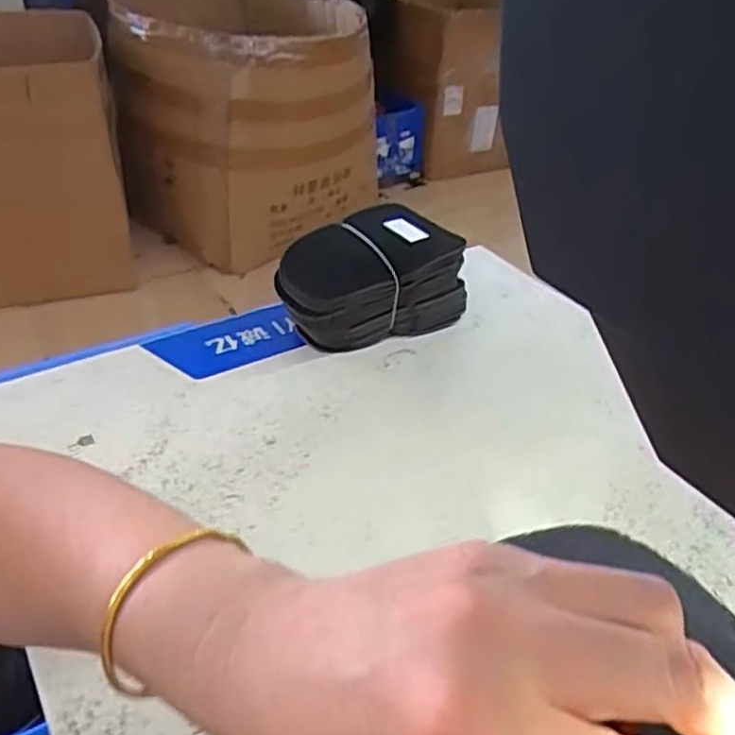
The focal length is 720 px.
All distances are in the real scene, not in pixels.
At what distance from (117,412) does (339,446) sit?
18.3 centimetres

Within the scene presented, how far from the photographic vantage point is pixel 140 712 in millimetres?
371

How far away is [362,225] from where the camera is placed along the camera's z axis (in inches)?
24.35

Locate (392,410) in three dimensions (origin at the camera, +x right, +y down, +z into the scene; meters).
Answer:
(0.020, 0.035, 0.577)

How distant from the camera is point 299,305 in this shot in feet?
1.882

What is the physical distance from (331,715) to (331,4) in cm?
247.8

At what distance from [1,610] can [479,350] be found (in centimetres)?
44.1

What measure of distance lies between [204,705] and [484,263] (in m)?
0.613

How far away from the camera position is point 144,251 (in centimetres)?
232.4

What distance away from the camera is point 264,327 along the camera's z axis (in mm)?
672

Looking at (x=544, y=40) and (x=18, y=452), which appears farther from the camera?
(x=18, y=452)

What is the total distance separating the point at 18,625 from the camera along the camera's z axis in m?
0.296

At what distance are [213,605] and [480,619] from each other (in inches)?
3.37

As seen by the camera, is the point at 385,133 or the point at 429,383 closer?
the point at 429,383

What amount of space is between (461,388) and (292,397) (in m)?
0.140

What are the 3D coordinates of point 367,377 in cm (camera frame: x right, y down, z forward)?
(0.0, 0.8, 61.3)

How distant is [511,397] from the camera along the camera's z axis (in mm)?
582

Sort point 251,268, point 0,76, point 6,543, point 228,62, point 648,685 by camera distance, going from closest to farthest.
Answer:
point 648,685 → point 6,543 → point 0,76 → point 228,62 → point 251,268

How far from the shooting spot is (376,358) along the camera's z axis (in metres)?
0.633

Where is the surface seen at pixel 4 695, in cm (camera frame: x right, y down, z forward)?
(-37.6, 34.0, 74.2)

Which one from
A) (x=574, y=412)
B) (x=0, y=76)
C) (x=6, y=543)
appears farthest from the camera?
(x=0, y=76)

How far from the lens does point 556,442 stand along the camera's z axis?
54.5 cm

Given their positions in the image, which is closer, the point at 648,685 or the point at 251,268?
the point at 648,685
